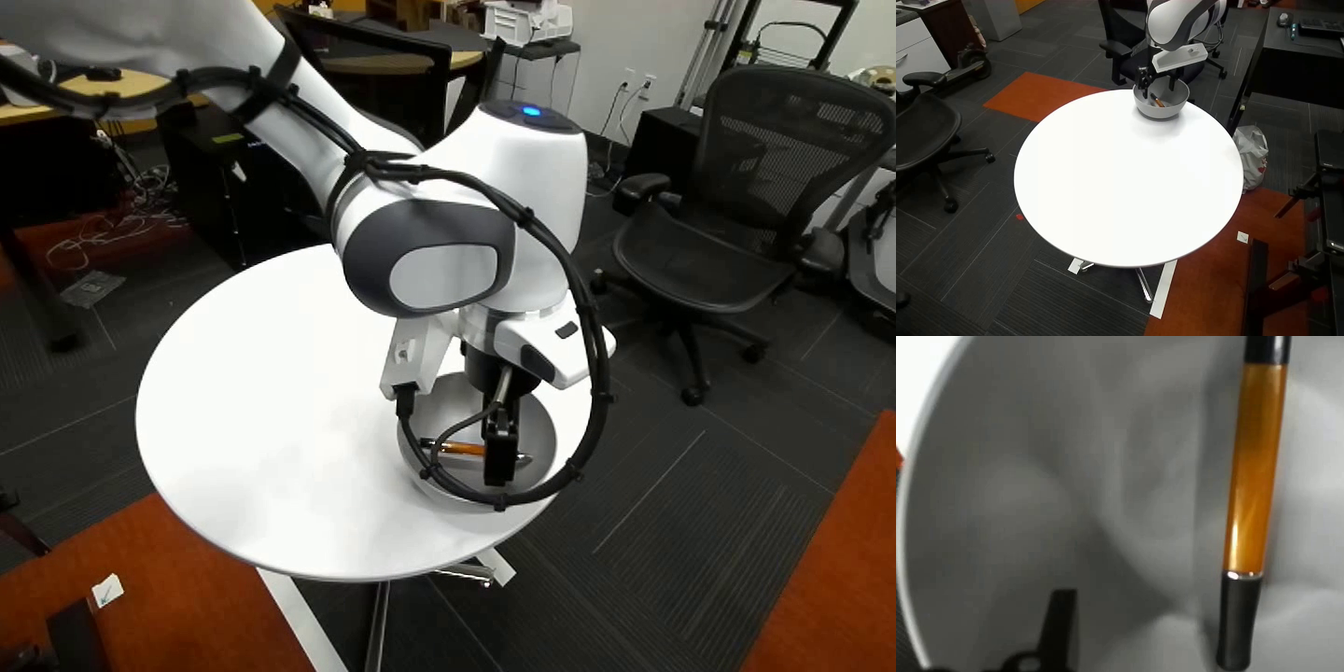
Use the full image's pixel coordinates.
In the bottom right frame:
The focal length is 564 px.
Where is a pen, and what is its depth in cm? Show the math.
Pixel: (1256, 462)
Endpoints: (1230, 484), (1273, 488)
Span in the image = sqrt((1273 - 1230)**2 + (488 - 484)**2) = 43 px
Physical span ~ 1.2 cm
Distance from the camera = focal length * physical span / span in the image = 564 * 1.2 / 43 = 15.7 cm
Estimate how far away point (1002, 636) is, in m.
0.149
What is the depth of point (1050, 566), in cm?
16.2
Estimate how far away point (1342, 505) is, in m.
0.182
